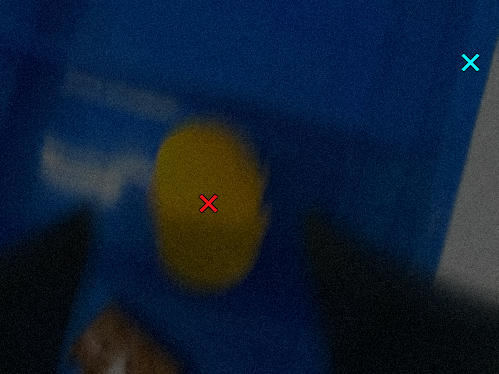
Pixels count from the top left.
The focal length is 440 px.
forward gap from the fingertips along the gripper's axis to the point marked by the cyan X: 4.2 cm
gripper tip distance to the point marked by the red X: 1.6 cm
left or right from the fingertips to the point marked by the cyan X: right
